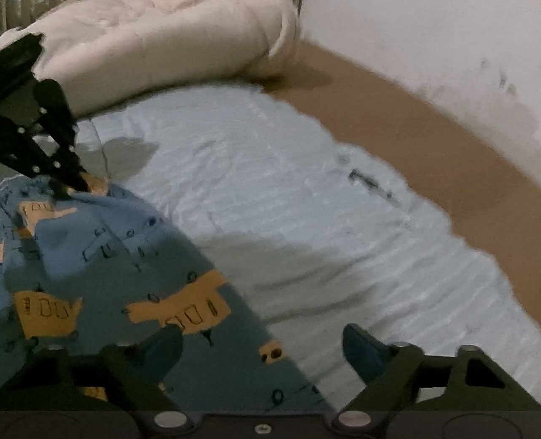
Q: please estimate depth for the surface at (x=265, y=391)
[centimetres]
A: 17.8 centimetres
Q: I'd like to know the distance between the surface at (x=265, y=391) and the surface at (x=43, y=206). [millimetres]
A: 296 millimetres
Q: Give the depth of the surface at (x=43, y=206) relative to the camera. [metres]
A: 0.280 metres
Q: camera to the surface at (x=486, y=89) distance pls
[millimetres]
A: 812 millimetres
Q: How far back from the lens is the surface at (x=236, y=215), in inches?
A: 12.3 inches
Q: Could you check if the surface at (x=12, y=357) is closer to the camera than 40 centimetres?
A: yes
